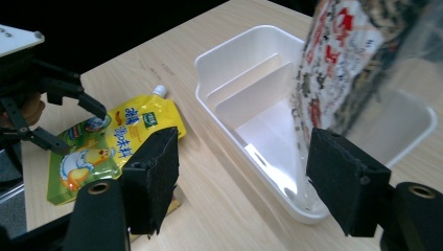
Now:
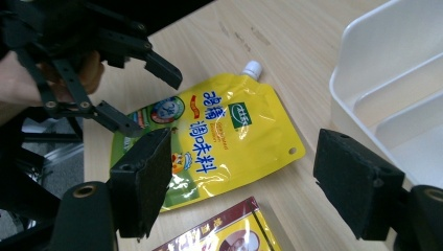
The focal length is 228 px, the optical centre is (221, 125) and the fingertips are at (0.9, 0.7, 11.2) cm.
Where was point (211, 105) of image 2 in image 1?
[130, 116]
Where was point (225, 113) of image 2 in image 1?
[139, 119]
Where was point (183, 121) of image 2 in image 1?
[109, 128]
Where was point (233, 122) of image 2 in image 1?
[145, 124]
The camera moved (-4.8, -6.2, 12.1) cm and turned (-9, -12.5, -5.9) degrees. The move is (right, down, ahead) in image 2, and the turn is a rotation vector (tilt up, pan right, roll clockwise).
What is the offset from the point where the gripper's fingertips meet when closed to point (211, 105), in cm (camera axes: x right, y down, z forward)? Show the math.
Same point in image 1: (130, 116)
Lens distortion: small
Without the rotation = (130, 116) rotated by (9, 12.5, 5.9) degrees = (186, 75)
Shift in y = 75 - 105 = -30 px
Pixels from centre = 75 - 125 = -50 px
Depth = (focal length · move down - pixels from centre · move ahead) / shift = (228 · (-6.2) - (-50) · 12.1) / (-30) = (-1413.6 - (-605)) / (-30) = -808.6 / (-30) = 27.0 cm
Right of the camera = (x - centre x) · depth / focal length = (211 - 221) · 27.0 / 228 = -1.2 cm
Down from the camera = (y - centre y) · depth / focal length = (105 - 125) · 27.0 / 228 = -2.4 cm
From the fingertips = (right, down, depth) - fingertips = (-1.2, -2.4, 27.0) - (0.9, 0.7, 11.2) = (-2.1, -3.1, 15.8) cm
Would the fingertips close on that exact spot? no
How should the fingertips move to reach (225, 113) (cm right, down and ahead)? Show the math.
Same point in image 1: (139, 119)
Lens distortion: small
Without the rotation = (139, 119) rotated by (9, 12.5, 5.9) degrees = (194, 78)
Shift in y = 78 - 113 = -35 px
Pixels from centre = 78 - 125 = -47 px
Depth = (focal length · move down - pixels from centre · move ahead) / shift = (228 · (-6.2) - (-47) · 12.1) / (-35) = (-1413.6 - (-568.7)) / (-35) = -844.9 / (-35) = 24.1 cm
Right of the camera = (x - centre x) · depth / focal length = (225 - 221) · 24.1 / 228 = 0.4 cm
Down from the camera = (y - centre y) · depth / focal length = (113 - 125) · 24.1 / 228 = -1.3 cm
From the fingertips = (right, down, depth) - fingertips = (0.4, -1.3, 24.1) - (0.9, 0.7, 11.2) = (-0.5, -2.0, 12.9) cm
Would the fingertips close on that exact spot? no
